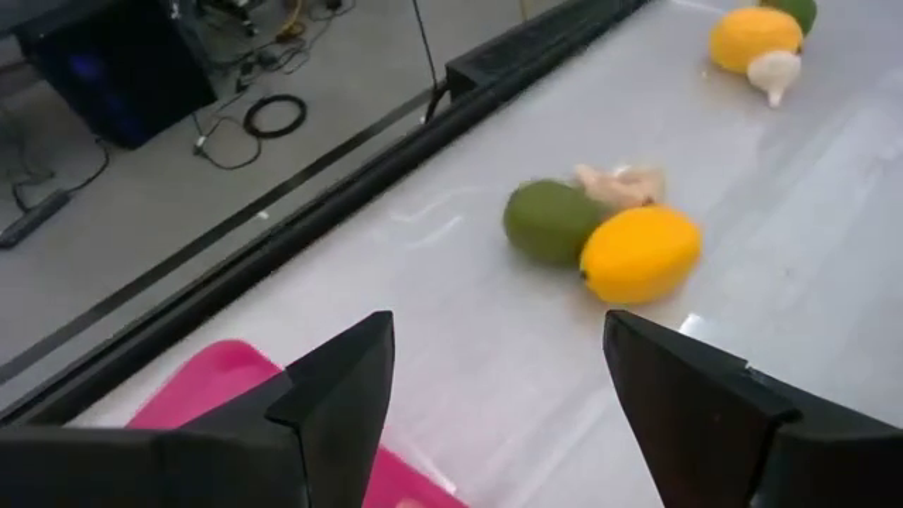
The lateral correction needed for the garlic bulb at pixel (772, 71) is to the right.
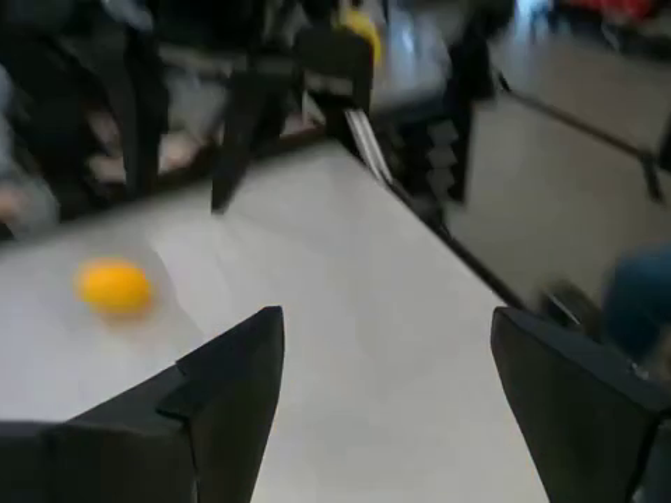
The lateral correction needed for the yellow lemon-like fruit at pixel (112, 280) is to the left.
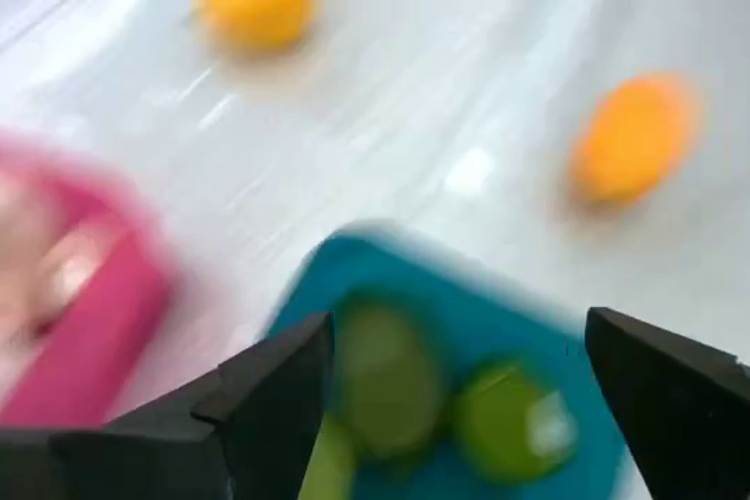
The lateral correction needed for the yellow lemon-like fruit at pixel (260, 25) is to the left.
